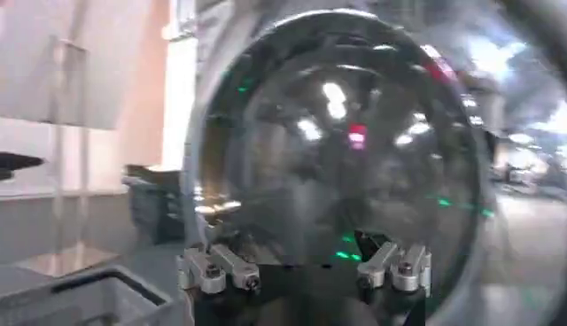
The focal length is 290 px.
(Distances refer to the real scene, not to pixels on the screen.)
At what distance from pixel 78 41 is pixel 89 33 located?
0.065 m

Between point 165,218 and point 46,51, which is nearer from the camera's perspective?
point 46,51

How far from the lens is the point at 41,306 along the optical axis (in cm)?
67.9

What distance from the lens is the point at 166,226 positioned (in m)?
1.796

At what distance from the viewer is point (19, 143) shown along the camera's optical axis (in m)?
2.774

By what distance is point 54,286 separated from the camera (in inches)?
27.64

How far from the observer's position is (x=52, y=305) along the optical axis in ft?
2.289

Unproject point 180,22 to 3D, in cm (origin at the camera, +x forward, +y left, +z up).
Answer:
(192.1, 70.6, 96.9)

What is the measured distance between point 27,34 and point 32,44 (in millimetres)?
39

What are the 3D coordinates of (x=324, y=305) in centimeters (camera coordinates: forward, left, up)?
(12.4, -1.7, -5.9)

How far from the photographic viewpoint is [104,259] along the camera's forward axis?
146.1cm

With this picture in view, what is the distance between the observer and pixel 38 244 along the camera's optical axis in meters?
1.605

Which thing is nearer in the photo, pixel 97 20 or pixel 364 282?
pixel 364 282

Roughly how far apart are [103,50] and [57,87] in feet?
0.971

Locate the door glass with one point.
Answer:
[337, 151]

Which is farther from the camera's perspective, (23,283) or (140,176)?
(140,176)

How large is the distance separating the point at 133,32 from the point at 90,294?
54.69 inches

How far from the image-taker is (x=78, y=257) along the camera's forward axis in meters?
1.445
